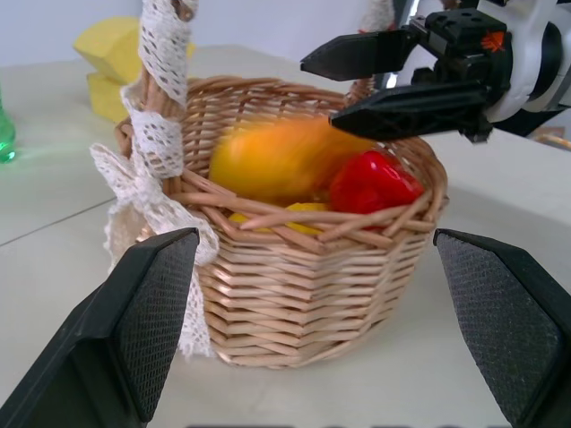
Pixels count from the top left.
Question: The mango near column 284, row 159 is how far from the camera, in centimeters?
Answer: approx. 21.2 centimeters

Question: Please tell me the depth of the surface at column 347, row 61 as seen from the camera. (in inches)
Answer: approx. 9.3 inches

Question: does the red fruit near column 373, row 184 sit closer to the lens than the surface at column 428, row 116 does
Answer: no

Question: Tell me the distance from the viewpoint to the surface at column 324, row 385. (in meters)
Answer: approx. 0.183 meters

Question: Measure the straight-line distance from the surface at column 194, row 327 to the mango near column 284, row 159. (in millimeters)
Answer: approx. 107 millimeters

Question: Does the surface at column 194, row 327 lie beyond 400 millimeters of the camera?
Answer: no

